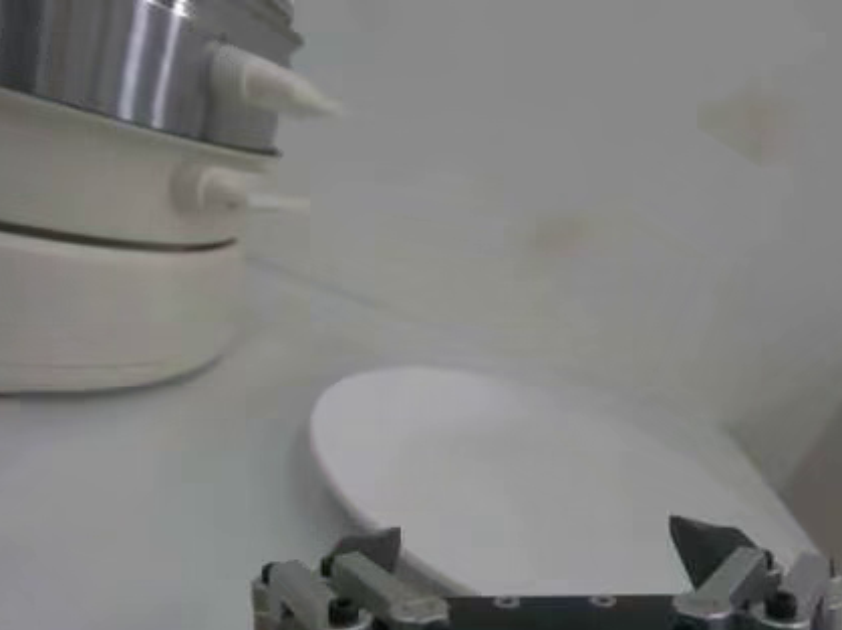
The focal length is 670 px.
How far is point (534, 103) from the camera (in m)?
0.68
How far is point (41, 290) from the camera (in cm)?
31.8
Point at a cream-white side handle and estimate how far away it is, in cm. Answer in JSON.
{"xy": [258, 83], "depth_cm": 33.5}
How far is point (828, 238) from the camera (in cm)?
71.6
